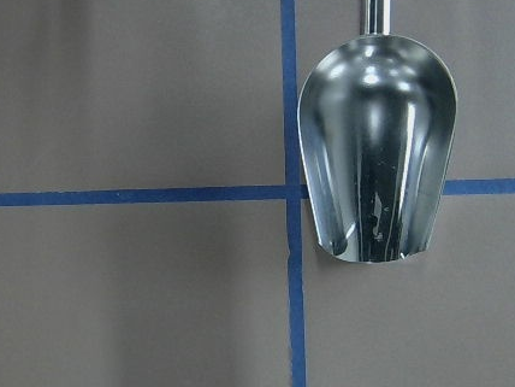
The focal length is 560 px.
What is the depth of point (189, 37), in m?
0.415
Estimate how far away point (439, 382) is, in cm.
36.7
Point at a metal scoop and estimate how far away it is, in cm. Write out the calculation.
Pixel: (377, 162)
Opposite edges: (309, 74), (450, 74)
Apparent size = 450 − 309 = 141 px
Physical size ≈ 8.5 cm
Depth = focal length × physical size / apparent size = 560 × 8.5 / 141 = 33.8 cm
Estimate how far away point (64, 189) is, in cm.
41.7
